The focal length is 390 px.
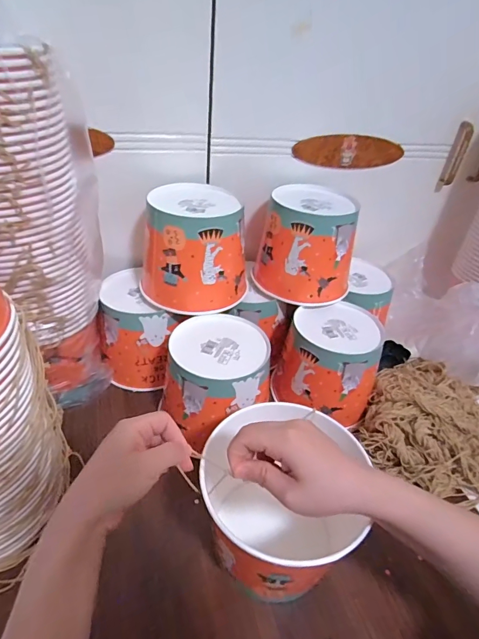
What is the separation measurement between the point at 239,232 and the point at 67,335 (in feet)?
0.852

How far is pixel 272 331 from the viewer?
62.4cm

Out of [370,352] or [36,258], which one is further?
[370,352]

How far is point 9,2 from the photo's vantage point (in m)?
0.428

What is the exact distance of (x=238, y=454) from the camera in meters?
0.310

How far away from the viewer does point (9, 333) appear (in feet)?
1.102

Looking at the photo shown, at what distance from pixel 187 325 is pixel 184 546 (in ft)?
0.871

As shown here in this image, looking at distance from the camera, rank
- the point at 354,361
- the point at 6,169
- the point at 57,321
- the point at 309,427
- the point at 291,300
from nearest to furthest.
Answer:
the point at 309,427
the point at 6,169
the point at 57,321
the point at 354,361
the point at 291,300

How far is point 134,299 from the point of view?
1.915 ft

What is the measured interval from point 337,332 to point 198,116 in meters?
0.363

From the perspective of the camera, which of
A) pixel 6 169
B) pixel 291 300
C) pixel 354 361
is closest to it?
pixel 6 169

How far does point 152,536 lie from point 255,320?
0.316 meters

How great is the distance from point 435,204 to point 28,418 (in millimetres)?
750

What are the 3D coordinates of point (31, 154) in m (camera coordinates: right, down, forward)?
(-0.191, -0.152, 0.363)

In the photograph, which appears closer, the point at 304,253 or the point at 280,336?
the point at 304,253

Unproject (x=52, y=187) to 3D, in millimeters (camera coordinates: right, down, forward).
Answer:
(-187, -131, 391)

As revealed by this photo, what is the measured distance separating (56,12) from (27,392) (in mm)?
428

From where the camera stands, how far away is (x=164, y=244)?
50.7 centimetres

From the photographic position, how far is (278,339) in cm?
64.7

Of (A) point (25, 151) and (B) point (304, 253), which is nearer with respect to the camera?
(A) point (25, 151)

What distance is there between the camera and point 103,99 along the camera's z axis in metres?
0.515

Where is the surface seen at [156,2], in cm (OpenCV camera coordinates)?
(-9.9, -37.9, 47.2)

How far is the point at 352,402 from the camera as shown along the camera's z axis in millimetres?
554
